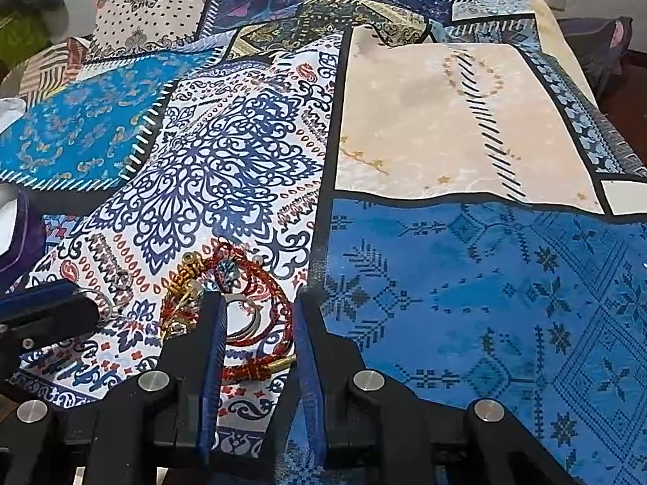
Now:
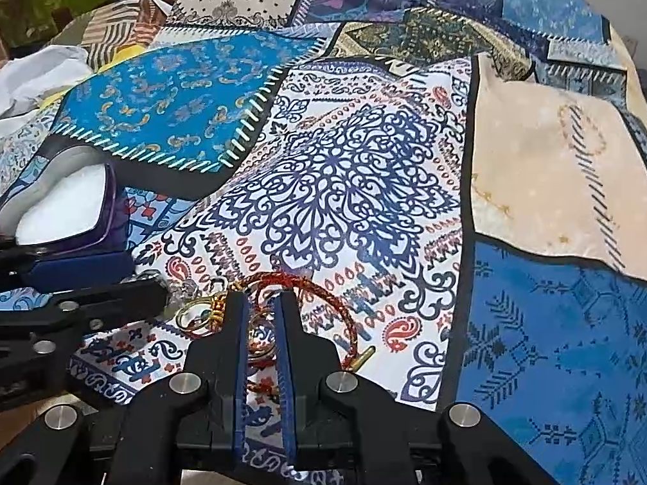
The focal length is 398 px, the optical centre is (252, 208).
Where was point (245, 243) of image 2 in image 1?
[120, 239]
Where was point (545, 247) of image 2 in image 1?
[421, 191]
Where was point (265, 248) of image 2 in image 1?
[136, 240]
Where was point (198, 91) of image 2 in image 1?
[101, 117]
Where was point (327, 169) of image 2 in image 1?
[188, 160]
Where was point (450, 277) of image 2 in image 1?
[304, 236]
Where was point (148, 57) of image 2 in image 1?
[60, 95]
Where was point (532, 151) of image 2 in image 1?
[413, 105]
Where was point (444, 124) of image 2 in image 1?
[308, 97]
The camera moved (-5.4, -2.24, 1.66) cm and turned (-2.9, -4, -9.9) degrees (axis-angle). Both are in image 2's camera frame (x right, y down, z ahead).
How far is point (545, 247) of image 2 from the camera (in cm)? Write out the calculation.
In image 1: (421, 191)
Lens distortion: too large to triangulate
Depth ≈ 16.6 cm
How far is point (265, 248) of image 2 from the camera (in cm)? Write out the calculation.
In image 1: (136, 240)
Lens distortion: small
Without the rotation = (136, 240) rotated by (2.9, 4, 9.9) degrees = (164, 202)
Shift in x = 164 - 265 = -101 px
Pixels from centre = 164 - 252 = -88 px
Depth = (focal length * move right - pixels from centre * move ahead) / shift = (398 * (-5.4) - (-88) * 1.66) / (-101) = (-2149.2 - (-146.08)) / (-101) = -2003.12 / (-101) = 19.8 cm
